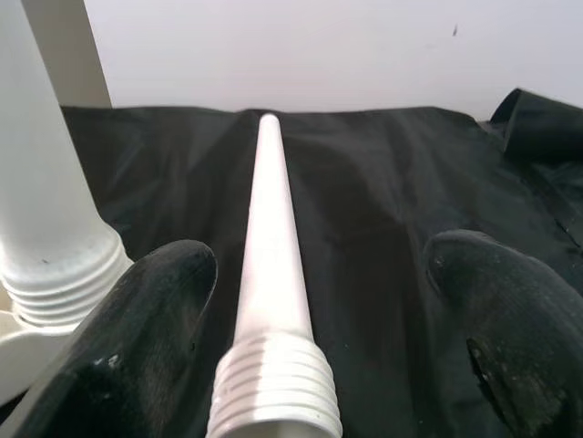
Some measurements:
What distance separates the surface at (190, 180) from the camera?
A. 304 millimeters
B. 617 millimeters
A

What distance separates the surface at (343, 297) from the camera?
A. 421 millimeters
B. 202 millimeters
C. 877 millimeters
B

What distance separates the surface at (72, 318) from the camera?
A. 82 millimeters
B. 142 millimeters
B

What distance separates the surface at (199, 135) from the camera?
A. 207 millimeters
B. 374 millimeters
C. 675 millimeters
B

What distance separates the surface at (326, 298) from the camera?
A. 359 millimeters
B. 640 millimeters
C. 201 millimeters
C

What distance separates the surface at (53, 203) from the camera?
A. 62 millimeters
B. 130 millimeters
B

